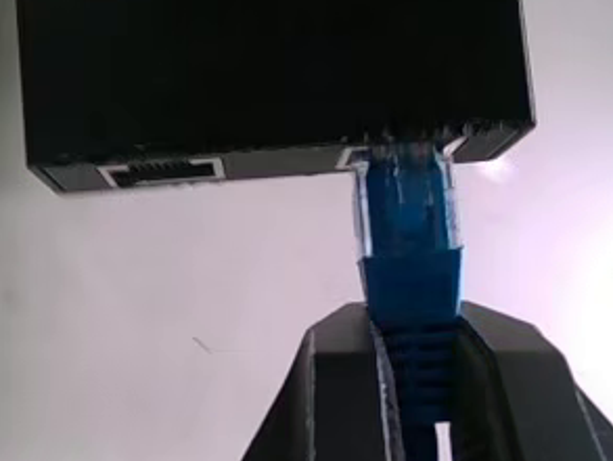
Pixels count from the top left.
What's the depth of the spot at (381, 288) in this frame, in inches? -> Its depth is about 3.5 inches.
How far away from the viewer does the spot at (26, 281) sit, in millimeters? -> The camera is 113 millimeters from the spot at (26, 281).
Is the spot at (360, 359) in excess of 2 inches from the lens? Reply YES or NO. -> YES
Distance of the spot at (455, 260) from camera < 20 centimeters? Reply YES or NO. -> YES
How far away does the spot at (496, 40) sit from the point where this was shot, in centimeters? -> I'd say 8.8 centimeters.
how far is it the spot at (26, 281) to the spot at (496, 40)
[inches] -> ~2.7 inches
